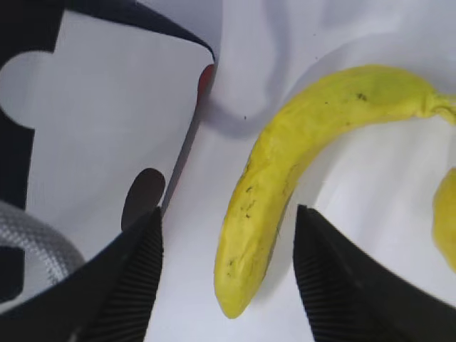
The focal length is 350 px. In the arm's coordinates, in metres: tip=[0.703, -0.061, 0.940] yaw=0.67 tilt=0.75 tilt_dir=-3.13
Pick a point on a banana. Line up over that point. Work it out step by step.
Banana: at (299, 164)
Where the gripper would land: (338, 198)
Error right in the image ≈ -0.012 m
Error up in the image ≈ 0.021 m
Image right, in the arm's axes = (cos(yaw), sin(yaw)) = (cos(0.67), sin(0.67)) = (0.784, 0.621)
Image up, in the arm's axes = (-sin(yaw), cos(yaw)) = (-0.621, 0.784)
Move = error right * image right + error up * image up = -0.012 * (0.784, 0.621) + 0.021 * (-0.621, 0.784) = (-0.022, 0.009) m
Goal = tip + move = (0.703, -0.061) + (-0.022, 0.009) = (0.681, -0.052) m
Distance to move = sqrt((-0.022)^2 + 0.009^2) = 0.024 m
Lined up before moving (within 0.02 m)? 0.024 >= 0.02, so no
